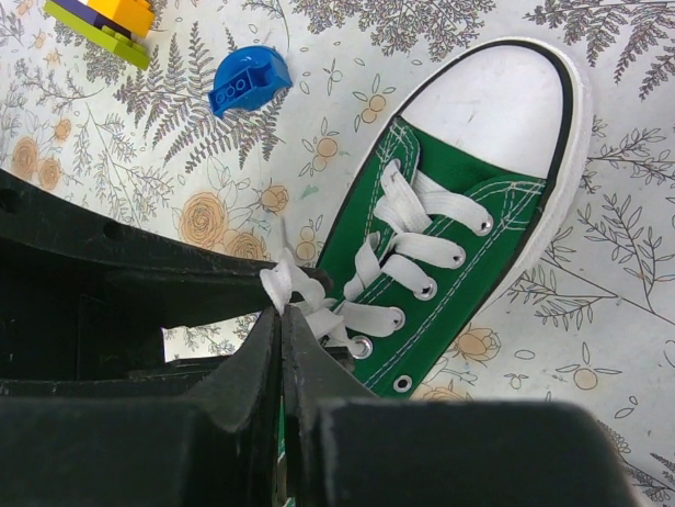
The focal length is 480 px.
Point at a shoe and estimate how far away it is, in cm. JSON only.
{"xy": [453, 213], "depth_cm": 18.7}
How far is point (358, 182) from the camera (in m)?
0.24
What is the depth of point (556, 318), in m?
0.21
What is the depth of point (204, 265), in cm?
15.9
